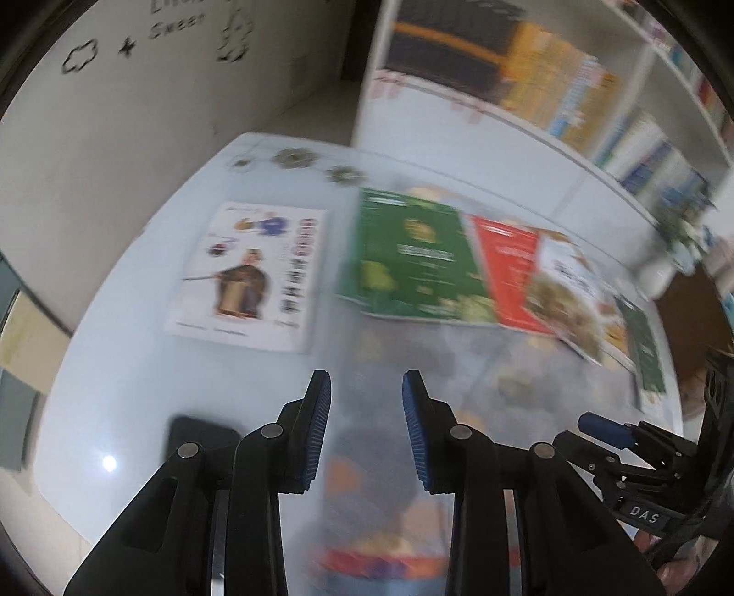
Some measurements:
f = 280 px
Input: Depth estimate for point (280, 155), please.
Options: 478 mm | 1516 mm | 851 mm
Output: 478 mm
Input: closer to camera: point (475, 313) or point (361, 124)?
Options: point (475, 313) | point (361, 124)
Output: point (475, 313)
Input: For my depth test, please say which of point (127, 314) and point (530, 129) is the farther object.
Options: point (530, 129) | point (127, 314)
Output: point (530, 129)
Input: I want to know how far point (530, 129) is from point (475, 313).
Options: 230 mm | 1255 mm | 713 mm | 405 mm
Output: 405 mm
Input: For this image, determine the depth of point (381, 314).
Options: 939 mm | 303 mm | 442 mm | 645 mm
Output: 303 mm
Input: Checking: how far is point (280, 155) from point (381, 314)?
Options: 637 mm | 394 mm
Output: 394 mm
